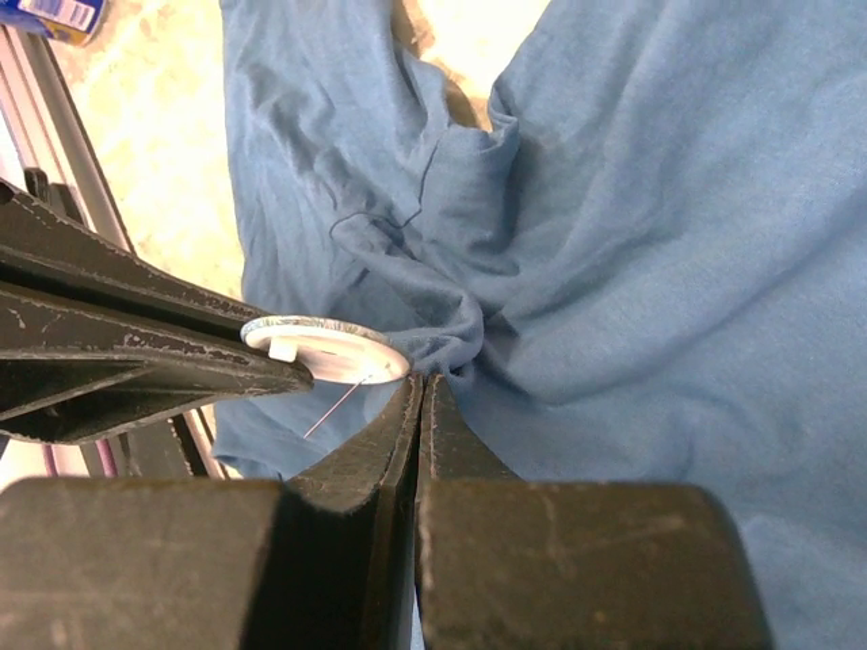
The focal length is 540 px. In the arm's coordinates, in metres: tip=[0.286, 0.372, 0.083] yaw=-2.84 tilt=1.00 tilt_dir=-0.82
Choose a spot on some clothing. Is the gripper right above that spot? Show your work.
Clothing: at (627, 270)
Going straight down, the gripper lands at: (493, 376)
Error right in the picture ≈ 0.040 m
Error up in the picture ≈ 0.035 m
Picture right, in the arm's axes = (cos(yaw), sin(yaw)) = (cos(-2.84), sin(-2.84)) = (-0.955, -0.297)
Picture up, in the arm's axes = (-sin(yaw), cos(yaw)) = (0.297, -0.955)
Move = error right × picture right + error up × picture up = 0.040 × (-0.955, -0.297) + 0.035 × (0.297, -0.955) = (-0.028, -0.045) m
Goal = tip + move = (0.286, 0.372) + (-0.028, -0.045) = (0.258, 0.327) m
Distance to move = √((-0.028)² + (-0.045)²) = 0.053 m
Lined up (within 0.02 m)? 0.053 ≥ 0.02, so no
